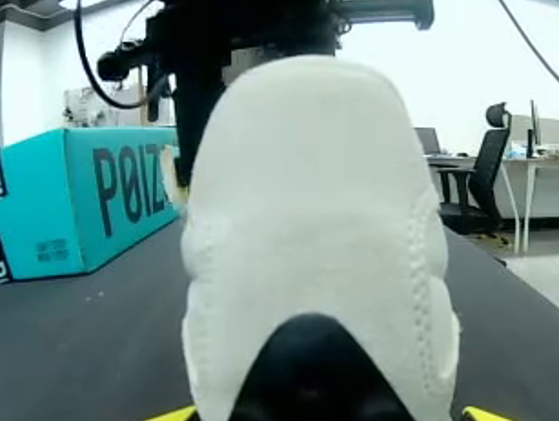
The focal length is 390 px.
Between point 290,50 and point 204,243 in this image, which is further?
point 290,50

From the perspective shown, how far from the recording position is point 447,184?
2.400 metres

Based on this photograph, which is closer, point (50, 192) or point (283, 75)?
point (283, 75)

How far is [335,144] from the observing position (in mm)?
66

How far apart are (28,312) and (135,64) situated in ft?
0.825

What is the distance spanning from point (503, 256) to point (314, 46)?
9.383 ft

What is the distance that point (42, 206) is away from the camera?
1.190 feet

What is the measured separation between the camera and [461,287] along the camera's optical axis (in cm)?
25.1

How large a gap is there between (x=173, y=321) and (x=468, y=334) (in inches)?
7.20

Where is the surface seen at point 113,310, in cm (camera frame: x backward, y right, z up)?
(-26.7, -12.8, -7.1)

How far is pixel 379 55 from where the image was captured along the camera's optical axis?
296.2cm

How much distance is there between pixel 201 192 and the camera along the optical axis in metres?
0.073

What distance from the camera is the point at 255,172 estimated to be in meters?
0.068

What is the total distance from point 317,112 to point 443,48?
3.416m

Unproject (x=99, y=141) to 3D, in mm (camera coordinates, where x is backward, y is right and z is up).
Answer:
(-418, -214, 89)

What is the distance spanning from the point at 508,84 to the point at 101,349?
3.611m

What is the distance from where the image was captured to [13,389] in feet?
0.537

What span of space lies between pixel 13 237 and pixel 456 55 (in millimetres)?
3365

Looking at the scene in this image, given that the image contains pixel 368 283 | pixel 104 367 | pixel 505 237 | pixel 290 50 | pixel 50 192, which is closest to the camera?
pixel 368 283

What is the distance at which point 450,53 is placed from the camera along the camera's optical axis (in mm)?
2876

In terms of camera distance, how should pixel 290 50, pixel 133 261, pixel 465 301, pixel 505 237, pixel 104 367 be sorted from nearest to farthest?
pixel 290 50, pixel 104 367, pixel 465 301, pixel 133 261, pixel 505 237

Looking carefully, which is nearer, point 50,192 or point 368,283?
point 368,283

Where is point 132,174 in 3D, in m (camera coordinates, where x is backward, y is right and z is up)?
(-0.501, -0.202, 0.056)
